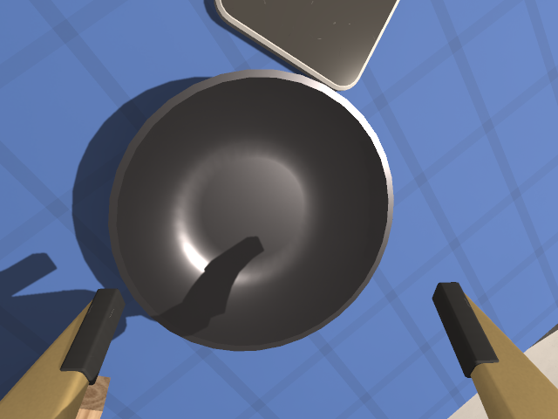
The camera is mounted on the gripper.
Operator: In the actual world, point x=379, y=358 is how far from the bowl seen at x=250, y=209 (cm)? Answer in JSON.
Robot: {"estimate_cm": 13.7}
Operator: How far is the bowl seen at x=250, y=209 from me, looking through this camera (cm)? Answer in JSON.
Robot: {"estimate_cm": 18.2}
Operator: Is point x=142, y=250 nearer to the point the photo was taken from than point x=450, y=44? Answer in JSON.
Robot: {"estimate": true}
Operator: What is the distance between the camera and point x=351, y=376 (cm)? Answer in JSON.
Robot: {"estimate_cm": 23.3}
